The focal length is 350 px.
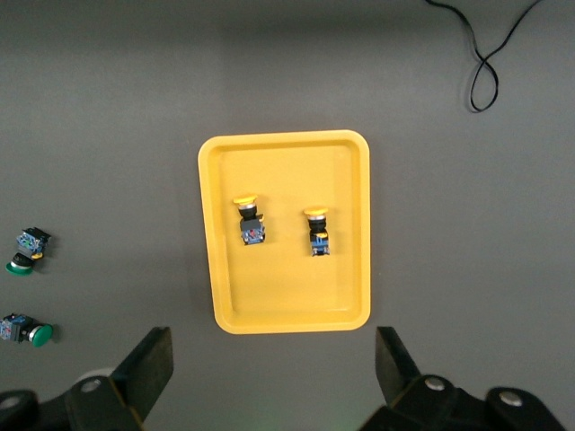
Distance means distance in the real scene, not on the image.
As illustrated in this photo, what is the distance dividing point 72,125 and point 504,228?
738mm

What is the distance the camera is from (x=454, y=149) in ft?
1.820

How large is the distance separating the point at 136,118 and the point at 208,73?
0.459ft

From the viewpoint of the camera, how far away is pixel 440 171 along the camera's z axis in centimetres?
56.2

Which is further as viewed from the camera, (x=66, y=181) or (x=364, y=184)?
(x=66, y=181)

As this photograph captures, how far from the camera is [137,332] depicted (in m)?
0.640

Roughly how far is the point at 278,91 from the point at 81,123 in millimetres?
329

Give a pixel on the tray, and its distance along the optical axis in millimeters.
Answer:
(287, 293), 614 millimeters

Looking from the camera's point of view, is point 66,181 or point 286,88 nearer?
point 286,88

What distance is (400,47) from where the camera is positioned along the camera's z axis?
1.726 feet

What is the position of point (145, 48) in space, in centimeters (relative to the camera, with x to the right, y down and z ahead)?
(-22.7, -26.3, 53.9)

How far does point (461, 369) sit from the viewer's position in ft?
2.083

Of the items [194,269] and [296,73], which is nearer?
[296,73]

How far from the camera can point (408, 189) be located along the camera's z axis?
1.871ft

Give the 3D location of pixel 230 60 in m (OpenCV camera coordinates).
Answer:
(-0.093, -0.243, 0.539)

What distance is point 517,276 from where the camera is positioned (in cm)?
59.5

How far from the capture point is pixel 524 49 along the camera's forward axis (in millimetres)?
521

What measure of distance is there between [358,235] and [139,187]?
37.6cm
